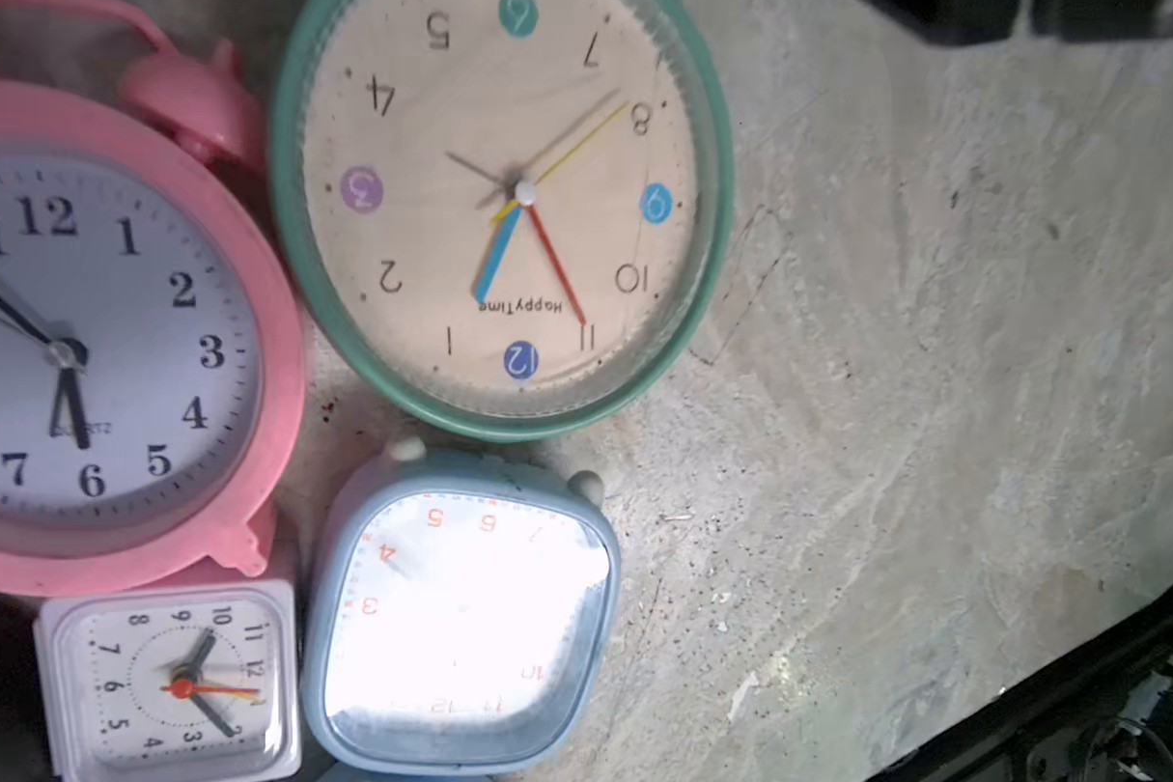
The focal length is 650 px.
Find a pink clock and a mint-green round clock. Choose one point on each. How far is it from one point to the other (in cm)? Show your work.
Pink clock: at (11, 307), depth ≈ 14.7 cm
Mint-green round clock: at (500, 118), depth ≈ 17.5 cm
Difference across the image ≈ 12.1 cm
Depth difference = 17.5 - 14.7 = 2.8 cm
Total distance = √(difference across the image² + depth difference²) = √(12.1² + 2.8²) = 12.4 cm
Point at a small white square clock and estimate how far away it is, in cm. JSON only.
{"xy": [165, 660], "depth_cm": 18.6}
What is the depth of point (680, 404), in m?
0.24
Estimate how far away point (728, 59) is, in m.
0.22
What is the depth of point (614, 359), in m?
0.20
